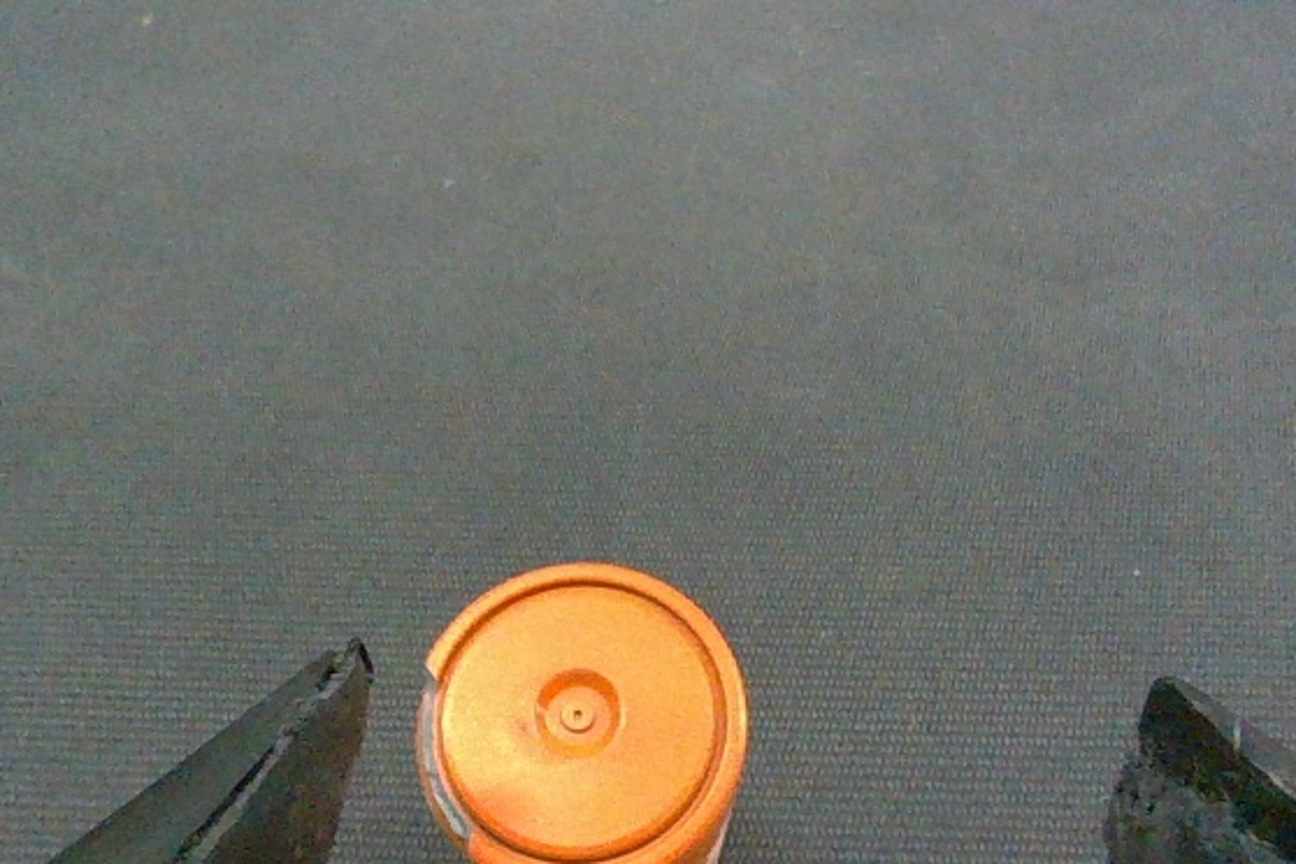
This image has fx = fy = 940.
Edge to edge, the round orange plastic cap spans 0.04 m.
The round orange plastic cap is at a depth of 0.13 m.
